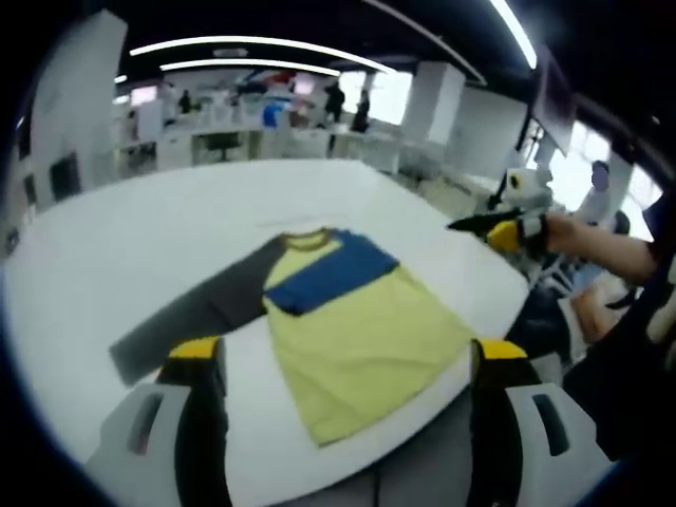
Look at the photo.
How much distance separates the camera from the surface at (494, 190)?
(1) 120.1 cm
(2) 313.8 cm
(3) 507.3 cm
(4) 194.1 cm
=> (4) 194.1 cm
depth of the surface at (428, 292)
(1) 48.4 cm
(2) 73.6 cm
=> (1) 48.4 cm
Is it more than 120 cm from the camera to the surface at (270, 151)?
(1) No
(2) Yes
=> (2) Yes
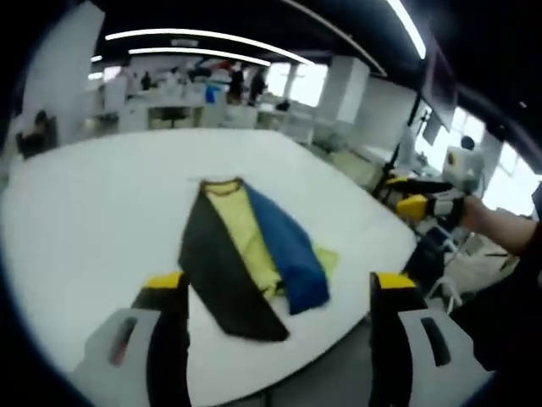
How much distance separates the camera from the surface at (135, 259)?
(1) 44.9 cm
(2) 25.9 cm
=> (2) 25.9 cm
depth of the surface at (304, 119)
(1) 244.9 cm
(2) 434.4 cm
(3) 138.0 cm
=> (1) 244.9 cm
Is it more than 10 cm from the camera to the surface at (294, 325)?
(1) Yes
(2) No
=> (1) Yes
